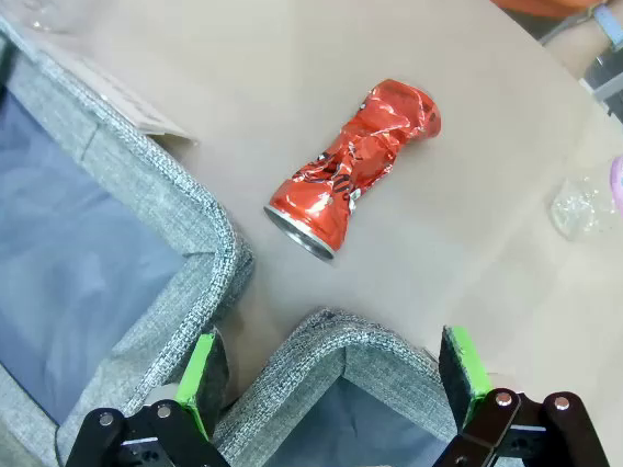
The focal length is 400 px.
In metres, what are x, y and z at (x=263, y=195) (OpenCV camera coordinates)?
(-0.032, -0.025, 0.261)

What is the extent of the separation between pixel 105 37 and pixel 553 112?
0.395m

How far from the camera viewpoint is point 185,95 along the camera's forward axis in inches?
10.40

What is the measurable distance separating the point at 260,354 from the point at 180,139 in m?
0.155

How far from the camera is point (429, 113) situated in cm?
22.6

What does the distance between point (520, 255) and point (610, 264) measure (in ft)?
0.377

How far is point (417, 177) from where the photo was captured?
27.6 centimetres

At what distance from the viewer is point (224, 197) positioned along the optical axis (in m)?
0.258

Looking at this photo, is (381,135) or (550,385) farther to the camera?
(550,385)

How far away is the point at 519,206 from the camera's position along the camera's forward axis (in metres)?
0.285

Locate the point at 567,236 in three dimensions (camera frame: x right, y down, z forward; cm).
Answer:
(21.9, 0.2, 28.8)

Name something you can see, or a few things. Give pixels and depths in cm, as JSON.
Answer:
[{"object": "red can", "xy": [355, 166], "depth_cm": 22.9}]

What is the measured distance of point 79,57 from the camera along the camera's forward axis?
0.246 m

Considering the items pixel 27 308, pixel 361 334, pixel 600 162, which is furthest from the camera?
pixel 600 162

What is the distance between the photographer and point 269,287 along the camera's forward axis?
25.4 centimetres

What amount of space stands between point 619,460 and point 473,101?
396 millimetres

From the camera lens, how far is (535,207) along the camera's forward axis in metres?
0.287
